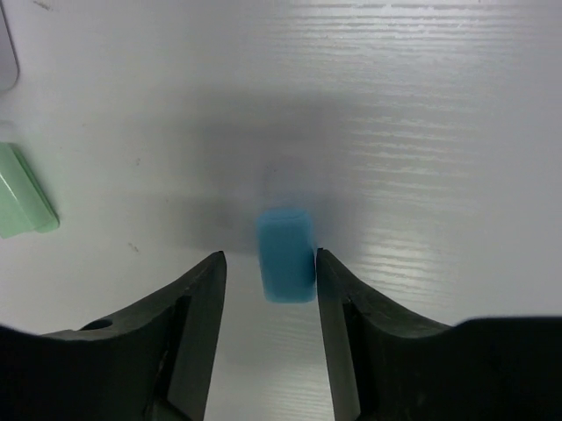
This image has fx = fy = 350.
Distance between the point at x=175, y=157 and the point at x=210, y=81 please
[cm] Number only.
3.7
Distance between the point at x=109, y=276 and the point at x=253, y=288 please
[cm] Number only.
7.6
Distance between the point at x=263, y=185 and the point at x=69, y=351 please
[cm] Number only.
11.7
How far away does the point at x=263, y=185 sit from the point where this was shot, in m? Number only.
0.155
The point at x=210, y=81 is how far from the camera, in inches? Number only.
5.6
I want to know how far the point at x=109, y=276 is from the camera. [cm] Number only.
18.0
